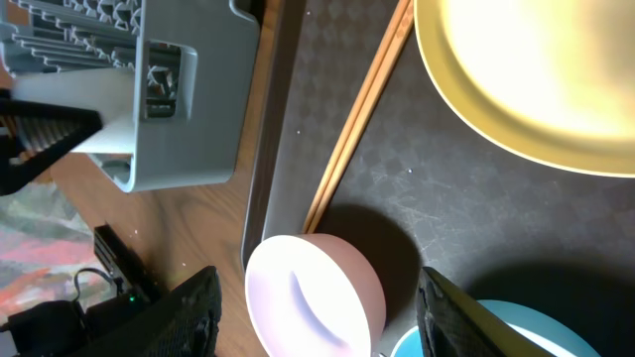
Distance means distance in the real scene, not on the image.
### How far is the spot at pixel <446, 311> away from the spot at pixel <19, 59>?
67.3 cm

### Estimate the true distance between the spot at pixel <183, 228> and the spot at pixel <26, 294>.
77.5 cm

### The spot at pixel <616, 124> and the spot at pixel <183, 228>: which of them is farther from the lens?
the spot at pixel <183, 228>

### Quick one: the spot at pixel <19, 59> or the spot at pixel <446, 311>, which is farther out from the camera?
the spot at pixel <19, 59>

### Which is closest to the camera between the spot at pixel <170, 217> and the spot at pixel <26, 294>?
the spot at pixel <170, 217>

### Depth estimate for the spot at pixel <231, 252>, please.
36.1 cm

